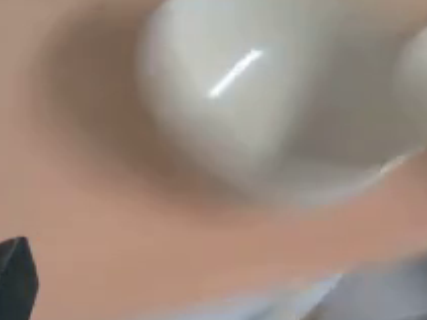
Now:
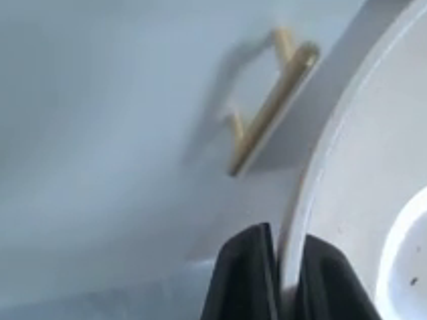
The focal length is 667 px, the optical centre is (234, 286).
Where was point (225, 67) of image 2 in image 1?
out of view
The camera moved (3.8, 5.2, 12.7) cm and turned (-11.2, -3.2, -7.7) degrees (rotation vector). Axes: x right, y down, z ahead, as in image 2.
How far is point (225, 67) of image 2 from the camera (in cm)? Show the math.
In image 1: out of view, so can't triangulate
Estimated depth ≈ 34.2 cm
